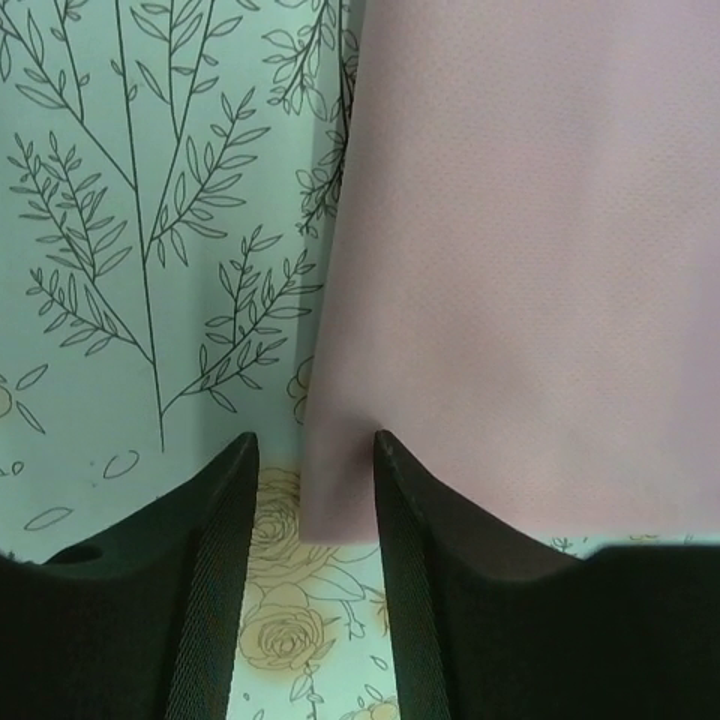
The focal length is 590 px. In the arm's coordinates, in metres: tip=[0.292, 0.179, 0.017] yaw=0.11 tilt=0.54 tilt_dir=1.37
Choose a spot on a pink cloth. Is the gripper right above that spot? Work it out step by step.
Pink cloth: at (563, 285)
Going straight down, the gripper lands at: (312, 440)
Offset right in the image ~ 0.064 m
Offset up in the image ~ 0.038 m
Image right, in the arm's axes = (cos(yaw), sin(yaw)) = (cos(0.11), sin(0.11)) = (0.994, 0.110)
Image up, in the arm's axes = (-sin(yaw), cos(yaw)) = (-0.110, 0.994)
Move = offset right * image right + offset up * image up = 0.064 * (0.994, 0.110) + 0.038 * (-0.110, 0.994) = (0.059, 0.045) m
Goal = tip + move = (0.292, 0.179) + (0.059, 0.045) = (0.351, 0.224) m
Length of the move = sqrt(0.059**2 + 0.045**2) = 0.074 m
Lined up (within 0.02 m)? 0.074 >= 0.02, so no
